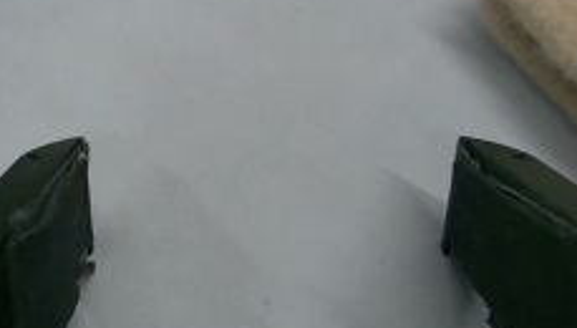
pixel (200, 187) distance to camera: 11.1 cm
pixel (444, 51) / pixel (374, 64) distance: 1.7 cm
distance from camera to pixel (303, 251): 10.7 cm
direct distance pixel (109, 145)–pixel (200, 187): 2.2 cm
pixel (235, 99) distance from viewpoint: 12.2 cm
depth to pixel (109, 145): 11.4 cm
